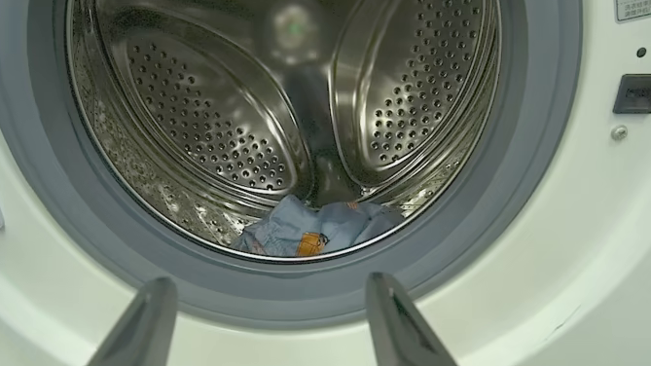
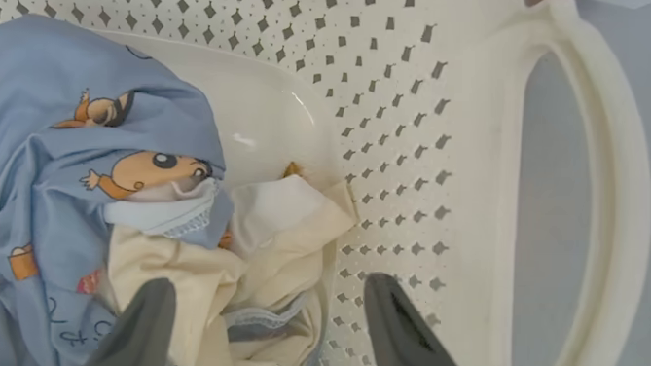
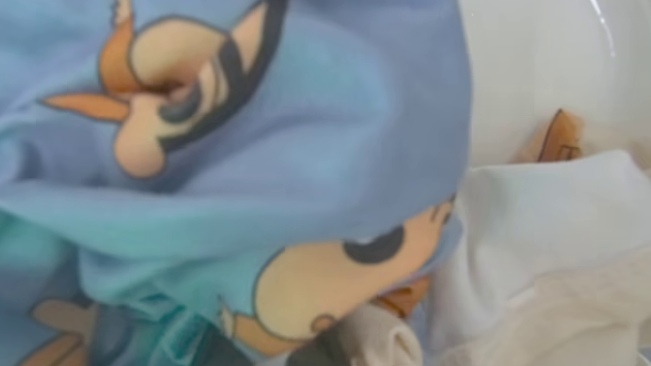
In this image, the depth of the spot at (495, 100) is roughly 5 inches.
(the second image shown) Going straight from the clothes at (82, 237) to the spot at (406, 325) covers 5 inches.
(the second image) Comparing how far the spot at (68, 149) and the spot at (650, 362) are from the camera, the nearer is the spot at (68, 149).
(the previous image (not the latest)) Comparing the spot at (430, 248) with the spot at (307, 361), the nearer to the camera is the spot at (430, 248).
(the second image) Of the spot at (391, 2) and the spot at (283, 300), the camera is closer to the spot at (391, 2).
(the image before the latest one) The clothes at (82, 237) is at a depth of 7 inches.
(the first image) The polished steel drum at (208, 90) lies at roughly 24 inches from the camera.
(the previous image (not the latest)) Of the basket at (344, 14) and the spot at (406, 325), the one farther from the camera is the basket at (344, 14).
